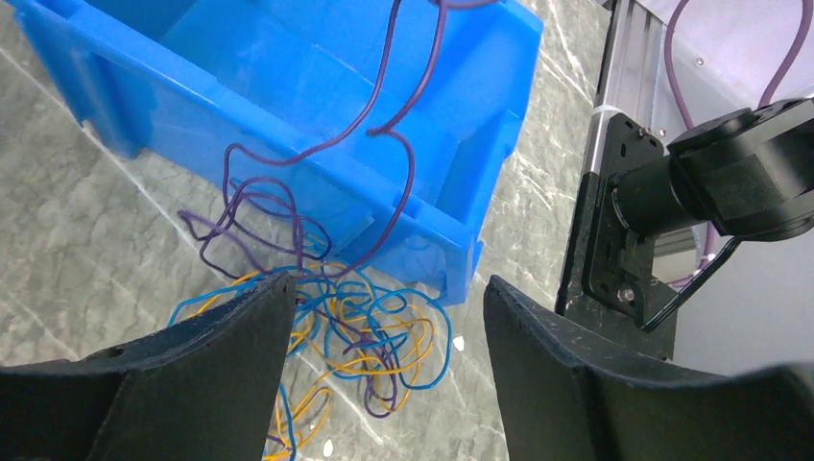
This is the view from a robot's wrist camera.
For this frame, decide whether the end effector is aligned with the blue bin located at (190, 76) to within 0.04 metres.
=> nope
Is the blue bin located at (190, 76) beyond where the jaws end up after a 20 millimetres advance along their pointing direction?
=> yep
